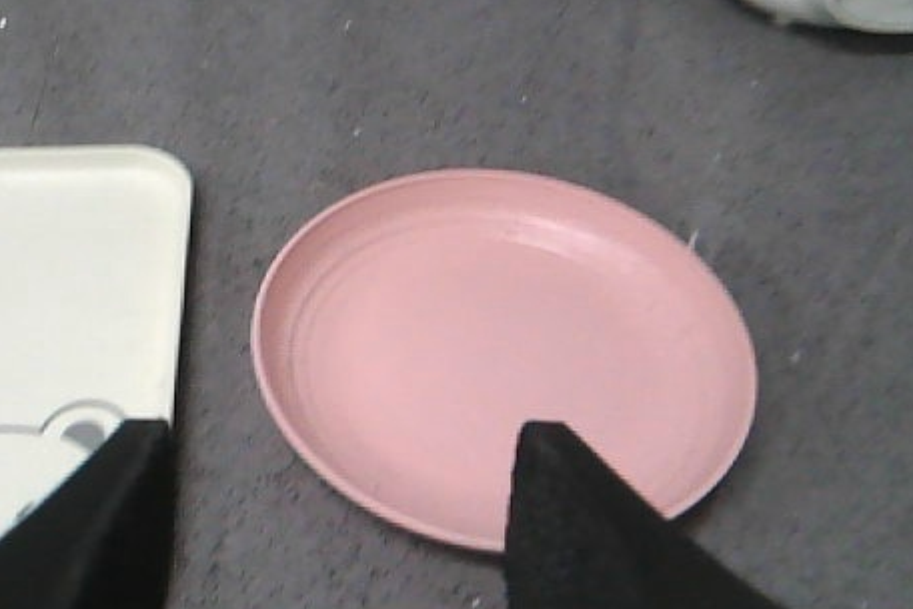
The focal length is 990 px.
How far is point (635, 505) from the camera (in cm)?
9.6
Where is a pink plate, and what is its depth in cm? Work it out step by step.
Location: (453, 307)
Edge pixels: (266, 400), (735, 307)
Apparent span = √((735 − 266)² + (400 − 307)²) = 478 px
Actual span ≈ 19.5 cm
Distance = focal length × actual span / apparent span = 990 × 19.5 / 478 = 40.4 cm
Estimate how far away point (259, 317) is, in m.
0.403
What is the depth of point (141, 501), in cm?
10.1
